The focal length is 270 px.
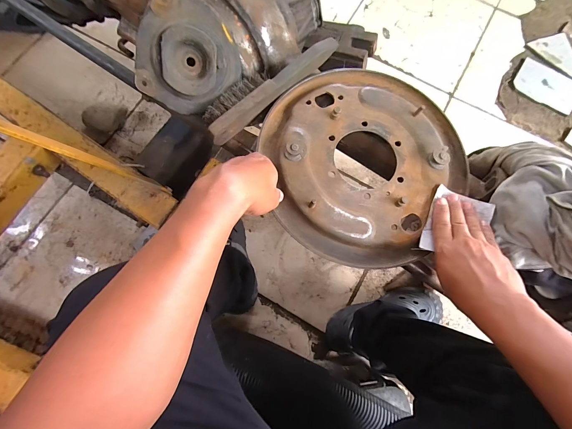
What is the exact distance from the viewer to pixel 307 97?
1.351ft

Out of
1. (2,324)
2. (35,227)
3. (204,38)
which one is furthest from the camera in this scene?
(35,227)

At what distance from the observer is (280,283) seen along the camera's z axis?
0.692 m

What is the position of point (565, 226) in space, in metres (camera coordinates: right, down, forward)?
(0.319, 0.014, 0.303)

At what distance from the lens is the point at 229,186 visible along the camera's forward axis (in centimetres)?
24.6

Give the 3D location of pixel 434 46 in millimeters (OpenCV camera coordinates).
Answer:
(482, -542, 871)

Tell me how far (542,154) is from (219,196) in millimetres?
415

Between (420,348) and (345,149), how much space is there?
0.326 meters

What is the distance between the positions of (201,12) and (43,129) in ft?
1.620

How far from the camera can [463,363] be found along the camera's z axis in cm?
32.1

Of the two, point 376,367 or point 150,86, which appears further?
point 376,367

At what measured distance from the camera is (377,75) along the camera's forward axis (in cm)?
43.3

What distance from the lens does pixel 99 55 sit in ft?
1.406

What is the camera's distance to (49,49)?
2.541 ft

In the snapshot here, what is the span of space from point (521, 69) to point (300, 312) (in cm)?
101.5

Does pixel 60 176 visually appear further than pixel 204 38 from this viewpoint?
Yes

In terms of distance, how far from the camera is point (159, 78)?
0.375 metres

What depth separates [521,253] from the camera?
353mm

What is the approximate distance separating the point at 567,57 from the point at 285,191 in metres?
1.117

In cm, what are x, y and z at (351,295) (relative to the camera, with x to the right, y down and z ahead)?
(16.7, 20.7, 68.8)

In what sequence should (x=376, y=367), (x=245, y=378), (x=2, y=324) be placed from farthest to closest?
(x=2, y=324) > (x=376, y=367) > (x=245, y=378)

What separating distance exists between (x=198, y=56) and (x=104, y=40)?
75.0 cm

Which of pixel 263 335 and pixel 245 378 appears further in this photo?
pixel 263 335
